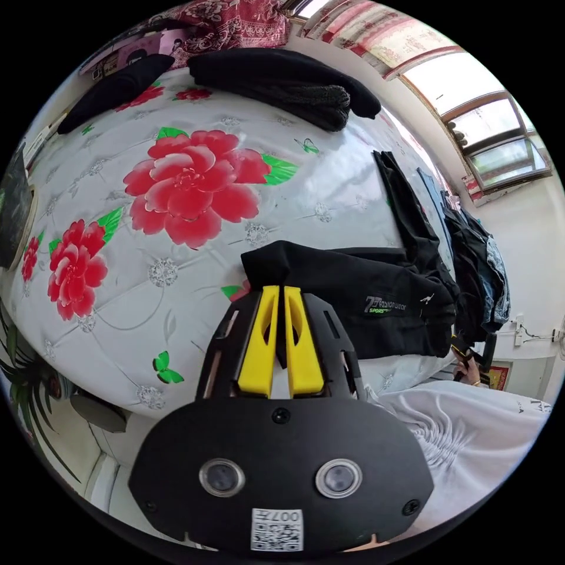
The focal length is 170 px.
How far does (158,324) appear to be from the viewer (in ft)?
0.52

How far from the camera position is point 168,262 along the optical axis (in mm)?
172

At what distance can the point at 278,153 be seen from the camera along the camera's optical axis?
0.25m

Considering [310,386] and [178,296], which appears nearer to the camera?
[310,386]

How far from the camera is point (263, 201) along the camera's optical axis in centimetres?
22.7

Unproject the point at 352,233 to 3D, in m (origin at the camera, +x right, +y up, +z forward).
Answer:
(0.130, 0.101, 0.292)

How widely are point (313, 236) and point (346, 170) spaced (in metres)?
0.23

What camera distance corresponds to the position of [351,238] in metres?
0.29

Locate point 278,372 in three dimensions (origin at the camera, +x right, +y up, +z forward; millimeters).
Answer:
(-8, -113, 200)

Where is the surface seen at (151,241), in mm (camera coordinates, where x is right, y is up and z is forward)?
(-167, 58, 164)

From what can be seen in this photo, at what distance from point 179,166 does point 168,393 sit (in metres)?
0.31

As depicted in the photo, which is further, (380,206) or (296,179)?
(380,206)

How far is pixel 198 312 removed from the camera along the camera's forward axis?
179 mm

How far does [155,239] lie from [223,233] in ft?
0.30

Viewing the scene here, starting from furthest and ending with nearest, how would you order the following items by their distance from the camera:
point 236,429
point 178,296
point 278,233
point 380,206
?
point 380,206 → point 278,233 → point 178,296 → point 236,429

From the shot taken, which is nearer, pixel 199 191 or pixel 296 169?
pixel 199 191

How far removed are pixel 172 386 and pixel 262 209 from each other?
265 millimetres

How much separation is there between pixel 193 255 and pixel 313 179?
248 mm

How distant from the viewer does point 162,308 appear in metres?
0.16

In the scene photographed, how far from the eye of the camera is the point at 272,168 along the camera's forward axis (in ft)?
0.78

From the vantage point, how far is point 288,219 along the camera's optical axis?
241mm

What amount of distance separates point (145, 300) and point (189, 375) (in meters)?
0.10

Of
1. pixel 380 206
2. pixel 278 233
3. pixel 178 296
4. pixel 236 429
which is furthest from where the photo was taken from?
pixel 380 206
